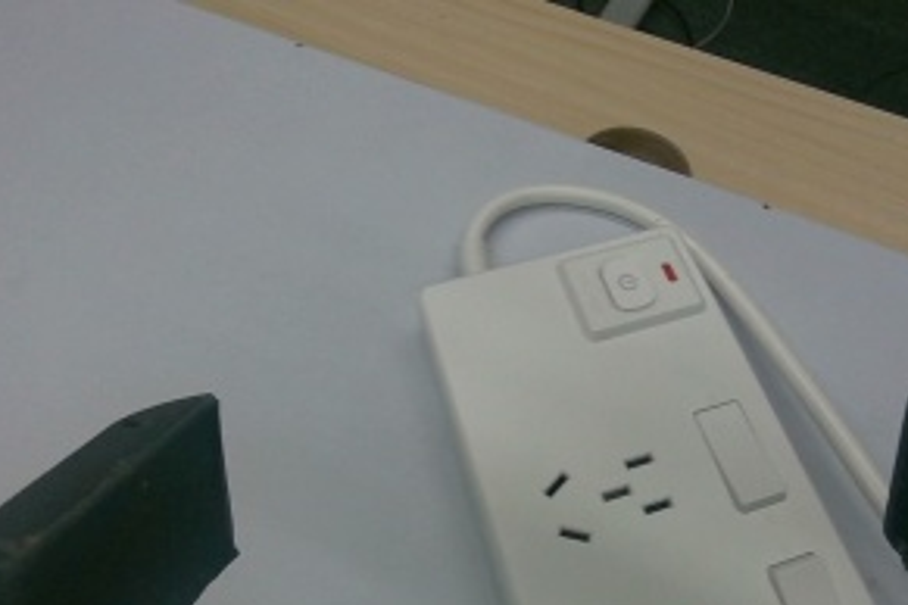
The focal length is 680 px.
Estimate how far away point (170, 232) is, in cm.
24.0
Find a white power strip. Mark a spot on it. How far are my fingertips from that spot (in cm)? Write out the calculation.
Where the fingertips would meet: pixel (545, 425), depth ~ 11.2 cm
White power strip: pixel (628, 516), depth ~ 17.3 cm
Ahead = object depth - fingertip depth = 17.3 - 11.2 = 6.1 cm
Right of the fingertips ~ 2.6 cm
Down from the fingertips ~ 2.8 cm
Total distance = sqrt(ahead**2 + right**2 + down**2) = sqrt(6.1**2 + 2.6**2 + 2.8**2) = 7.2 cm
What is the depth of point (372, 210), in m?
0.246
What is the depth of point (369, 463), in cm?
20.4
